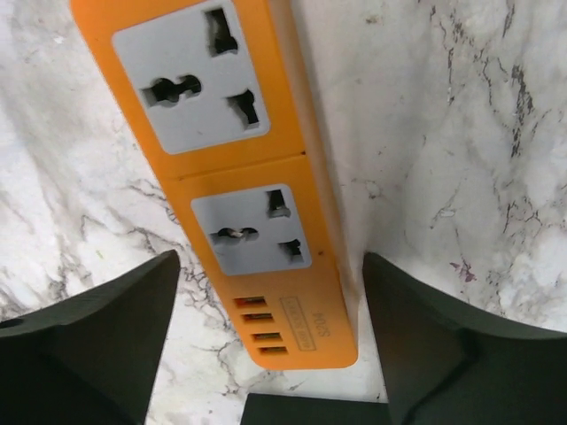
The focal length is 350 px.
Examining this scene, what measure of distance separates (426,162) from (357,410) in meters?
0.17

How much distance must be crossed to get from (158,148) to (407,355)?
9.3 cm

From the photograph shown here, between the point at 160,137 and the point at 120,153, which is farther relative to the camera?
the point at 120,153

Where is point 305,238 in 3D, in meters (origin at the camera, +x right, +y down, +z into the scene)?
(0.006, 0.007, 0.114)

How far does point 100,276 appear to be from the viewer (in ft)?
0.63

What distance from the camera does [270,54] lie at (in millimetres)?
84

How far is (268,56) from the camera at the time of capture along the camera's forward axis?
0.08m

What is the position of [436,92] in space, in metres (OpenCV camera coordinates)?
(0.048, -0.040, 0.111)

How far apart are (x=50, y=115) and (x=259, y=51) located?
0.10 m

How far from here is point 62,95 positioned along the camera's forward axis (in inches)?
5.21

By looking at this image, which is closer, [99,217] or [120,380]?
[120,380]

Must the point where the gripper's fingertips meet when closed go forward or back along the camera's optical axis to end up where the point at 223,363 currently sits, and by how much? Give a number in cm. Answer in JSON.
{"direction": "forward", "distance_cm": 7.3}

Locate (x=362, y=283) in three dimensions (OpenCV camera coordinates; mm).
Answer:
(36, 32, 164)

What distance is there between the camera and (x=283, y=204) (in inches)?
4.45

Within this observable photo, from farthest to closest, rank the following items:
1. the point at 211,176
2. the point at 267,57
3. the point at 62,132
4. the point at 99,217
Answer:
the point at 99,217 → the point at 62,132 → the point at 211,176 → the point at 267,57

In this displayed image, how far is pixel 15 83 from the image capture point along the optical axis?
0.13m

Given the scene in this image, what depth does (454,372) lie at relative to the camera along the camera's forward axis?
0.230 ft

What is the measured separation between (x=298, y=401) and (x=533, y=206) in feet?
0.60

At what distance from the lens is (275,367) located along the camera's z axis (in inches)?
6.21

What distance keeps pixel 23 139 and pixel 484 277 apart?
208 mm

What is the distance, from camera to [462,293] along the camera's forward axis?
0.16 metres

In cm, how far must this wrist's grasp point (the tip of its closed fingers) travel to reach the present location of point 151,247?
6.4

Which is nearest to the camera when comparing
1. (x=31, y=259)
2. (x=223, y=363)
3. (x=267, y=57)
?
(x=267, y=57)

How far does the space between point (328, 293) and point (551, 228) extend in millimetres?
90

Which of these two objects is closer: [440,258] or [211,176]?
[211,176]

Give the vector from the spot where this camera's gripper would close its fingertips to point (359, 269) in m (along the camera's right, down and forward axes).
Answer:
(0.040, 0.005, 0.010)

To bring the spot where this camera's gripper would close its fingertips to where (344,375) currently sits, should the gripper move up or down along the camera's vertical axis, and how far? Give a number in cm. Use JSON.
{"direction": "down", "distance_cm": 7.7}
